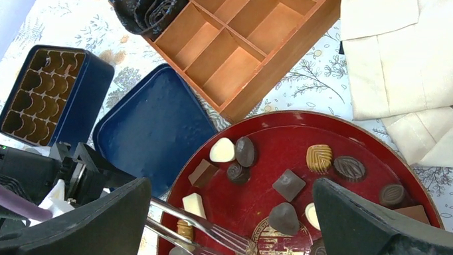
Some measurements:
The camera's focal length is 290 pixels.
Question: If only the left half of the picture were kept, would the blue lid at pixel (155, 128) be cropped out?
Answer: no

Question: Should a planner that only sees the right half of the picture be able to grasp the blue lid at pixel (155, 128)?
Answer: no

